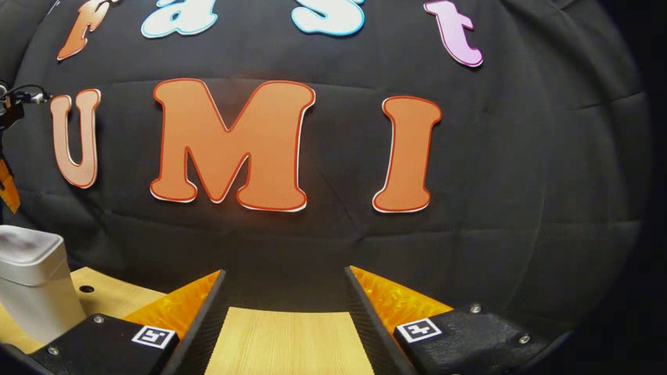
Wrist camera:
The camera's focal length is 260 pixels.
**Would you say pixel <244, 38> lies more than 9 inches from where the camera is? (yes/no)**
yes

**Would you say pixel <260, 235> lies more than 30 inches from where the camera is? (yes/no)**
no

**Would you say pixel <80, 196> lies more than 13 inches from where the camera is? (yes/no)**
yes

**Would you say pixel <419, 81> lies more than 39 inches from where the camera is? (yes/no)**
no

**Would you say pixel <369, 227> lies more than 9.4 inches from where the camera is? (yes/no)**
yes

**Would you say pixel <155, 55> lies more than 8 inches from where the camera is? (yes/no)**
yes

